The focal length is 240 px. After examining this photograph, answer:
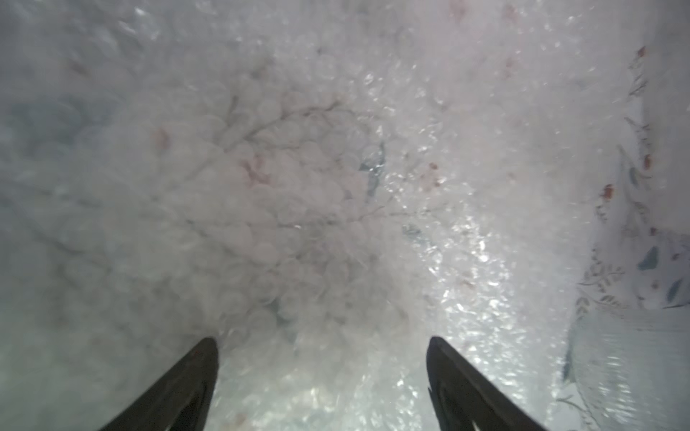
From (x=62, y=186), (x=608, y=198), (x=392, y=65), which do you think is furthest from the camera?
(x=608, y=198)

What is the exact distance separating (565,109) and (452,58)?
8.6 centimetres

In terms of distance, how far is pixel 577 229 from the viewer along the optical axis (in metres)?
0.155

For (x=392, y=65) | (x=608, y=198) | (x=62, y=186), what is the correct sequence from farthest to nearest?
1. (x=608, y=198)
2. (x=392, y=65)
3. (x=62, y=186)

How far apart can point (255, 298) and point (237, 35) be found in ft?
0.308

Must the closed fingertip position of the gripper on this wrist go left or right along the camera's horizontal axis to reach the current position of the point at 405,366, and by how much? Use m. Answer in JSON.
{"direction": "right", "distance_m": 0.039}

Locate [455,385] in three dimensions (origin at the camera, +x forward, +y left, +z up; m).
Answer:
(0.076, -0.040, -0.051)

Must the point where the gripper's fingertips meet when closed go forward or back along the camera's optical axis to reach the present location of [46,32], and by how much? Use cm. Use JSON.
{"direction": "back", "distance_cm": 2.3}

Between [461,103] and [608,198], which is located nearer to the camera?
[461,103]

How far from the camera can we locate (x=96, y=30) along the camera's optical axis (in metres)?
0.076

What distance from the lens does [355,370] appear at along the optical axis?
114 millimetres

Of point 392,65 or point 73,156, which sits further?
point 392,65

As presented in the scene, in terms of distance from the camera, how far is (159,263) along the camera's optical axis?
0.086 m

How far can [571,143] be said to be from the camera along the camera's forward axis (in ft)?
0.483

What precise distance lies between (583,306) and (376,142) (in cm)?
18.5

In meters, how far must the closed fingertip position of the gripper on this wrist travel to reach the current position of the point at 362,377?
0.034

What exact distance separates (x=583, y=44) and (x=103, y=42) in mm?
237

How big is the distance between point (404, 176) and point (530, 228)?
9.2cm

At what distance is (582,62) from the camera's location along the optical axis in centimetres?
14.4

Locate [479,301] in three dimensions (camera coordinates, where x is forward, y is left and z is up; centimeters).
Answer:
(13.4, -8.4, -4.6)

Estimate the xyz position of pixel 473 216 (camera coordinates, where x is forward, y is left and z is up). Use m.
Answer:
(0.128, -0.077, -0.001)

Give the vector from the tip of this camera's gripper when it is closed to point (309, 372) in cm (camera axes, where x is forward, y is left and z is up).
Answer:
(1.1, 0.9, -1.6)

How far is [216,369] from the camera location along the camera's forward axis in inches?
3.64

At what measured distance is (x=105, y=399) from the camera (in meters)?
0.084

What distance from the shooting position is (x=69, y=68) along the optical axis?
0.075m

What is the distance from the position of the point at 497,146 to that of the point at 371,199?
8.0cm
